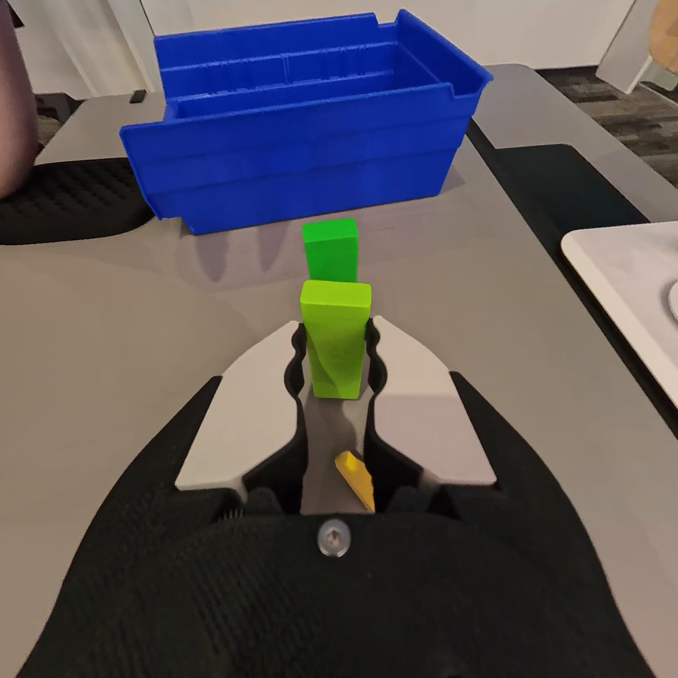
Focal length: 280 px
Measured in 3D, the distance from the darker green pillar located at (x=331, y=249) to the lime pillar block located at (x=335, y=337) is 5.2cm.
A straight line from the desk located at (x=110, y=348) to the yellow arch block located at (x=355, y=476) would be 21.1cm long.
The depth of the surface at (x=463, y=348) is 21.5cm.
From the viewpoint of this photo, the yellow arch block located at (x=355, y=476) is 15.8cm away.
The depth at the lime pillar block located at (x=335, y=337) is 13.5cm.
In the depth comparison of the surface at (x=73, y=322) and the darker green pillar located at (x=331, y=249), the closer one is the darker green pillar located at (x=331, y=249).
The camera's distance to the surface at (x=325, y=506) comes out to 16.4cm.
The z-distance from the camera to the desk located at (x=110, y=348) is 22.3cm.
